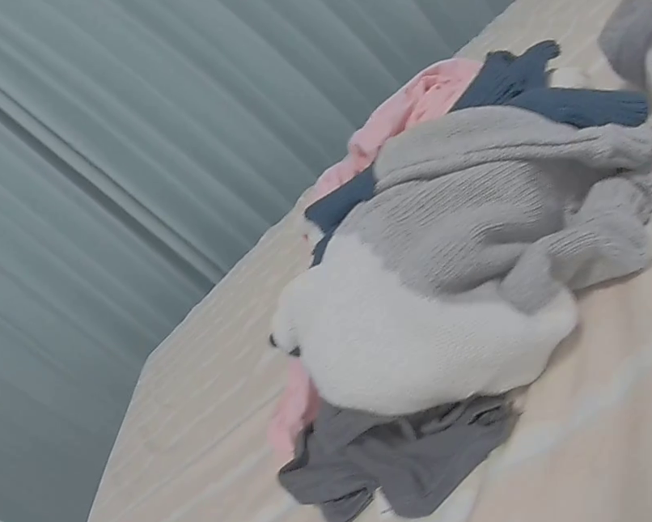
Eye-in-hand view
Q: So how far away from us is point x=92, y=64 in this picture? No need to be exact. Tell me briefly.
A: 1074 millimeters or so.
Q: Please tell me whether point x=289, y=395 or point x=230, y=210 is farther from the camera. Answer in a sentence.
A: Point x=230, y=210 is more distant.
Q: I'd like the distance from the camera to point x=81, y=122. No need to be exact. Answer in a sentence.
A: I'd estimate 1101 millimeters.
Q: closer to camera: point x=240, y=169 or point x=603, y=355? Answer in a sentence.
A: Point x=603, y=355 is in front.
